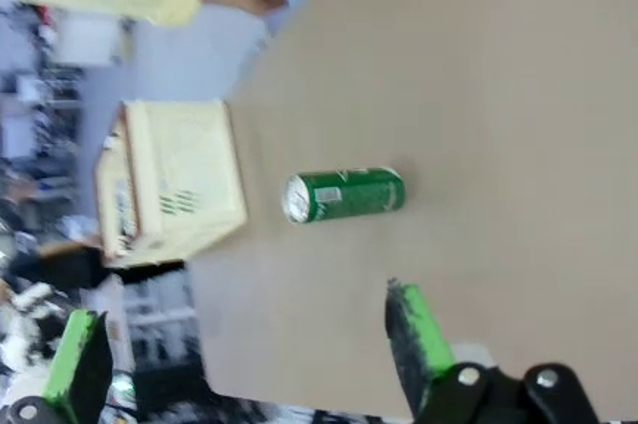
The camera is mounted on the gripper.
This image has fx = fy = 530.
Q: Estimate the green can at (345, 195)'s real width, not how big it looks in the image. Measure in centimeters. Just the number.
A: 4.8
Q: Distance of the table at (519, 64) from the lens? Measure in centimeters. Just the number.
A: 43.3
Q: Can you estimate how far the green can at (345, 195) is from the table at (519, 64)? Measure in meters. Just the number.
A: 0.217
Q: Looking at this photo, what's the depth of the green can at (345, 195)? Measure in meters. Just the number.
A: 0.538
